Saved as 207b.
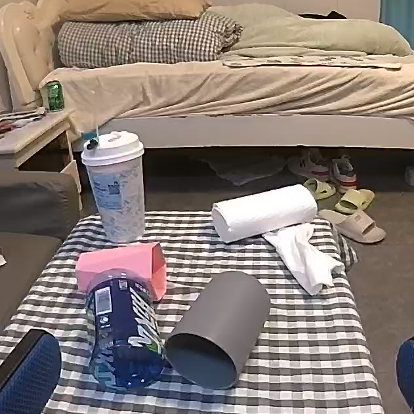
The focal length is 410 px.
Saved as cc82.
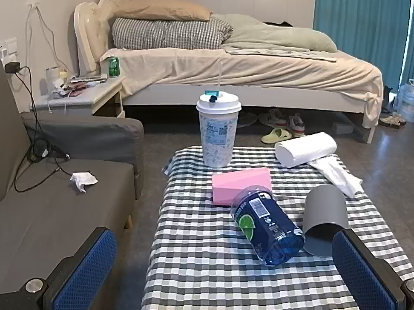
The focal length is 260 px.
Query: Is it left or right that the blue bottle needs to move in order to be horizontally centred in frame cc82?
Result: left
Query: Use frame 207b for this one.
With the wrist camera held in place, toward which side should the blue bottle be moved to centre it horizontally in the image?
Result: right
